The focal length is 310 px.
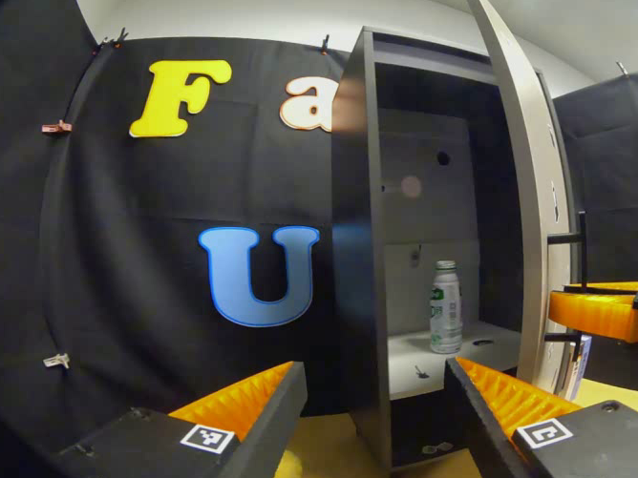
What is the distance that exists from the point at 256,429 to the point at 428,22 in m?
1.826

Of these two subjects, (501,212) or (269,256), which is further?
(269,256)

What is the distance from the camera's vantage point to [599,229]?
2.981ft

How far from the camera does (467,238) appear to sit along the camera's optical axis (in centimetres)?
69.9

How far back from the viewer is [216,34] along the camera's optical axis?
0.857 m

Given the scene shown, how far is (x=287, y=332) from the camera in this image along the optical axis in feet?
2.535

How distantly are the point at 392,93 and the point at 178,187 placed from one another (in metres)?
0.595

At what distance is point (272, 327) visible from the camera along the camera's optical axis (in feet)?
2.515

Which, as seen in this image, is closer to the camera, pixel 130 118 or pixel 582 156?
pixel 130 118

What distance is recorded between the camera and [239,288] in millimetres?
757

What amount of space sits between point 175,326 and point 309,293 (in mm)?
379

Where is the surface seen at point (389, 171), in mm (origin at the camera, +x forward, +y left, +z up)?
(670, -159, 177)

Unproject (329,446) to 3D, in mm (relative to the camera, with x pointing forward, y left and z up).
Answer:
(622, 1, -614)

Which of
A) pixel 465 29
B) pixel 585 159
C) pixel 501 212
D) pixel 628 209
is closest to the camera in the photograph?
pixel 501 212

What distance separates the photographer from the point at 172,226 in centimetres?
73.7

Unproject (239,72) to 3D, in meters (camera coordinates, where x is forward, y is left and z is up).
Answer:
(0.846, 0.287, 0.606)

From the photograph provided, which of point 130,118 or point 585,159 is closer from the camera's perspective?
point 130,118

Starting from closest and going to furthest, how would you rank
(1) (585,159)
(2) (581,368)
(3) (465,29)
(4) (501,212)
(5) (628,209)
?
(2) (581,368) → (4) (501,212) → (5) (628,209) → (1) (585,159) → (3) (465,29)

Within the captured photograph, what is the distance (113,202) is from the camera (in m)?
0.696

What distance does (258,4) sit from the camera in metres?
0.926

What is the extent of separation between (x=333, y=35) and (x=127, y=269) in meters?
1.203

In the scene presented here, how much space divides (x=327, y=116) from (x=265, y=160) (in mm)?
274

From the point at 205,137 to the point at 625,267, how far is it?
1.633 metres
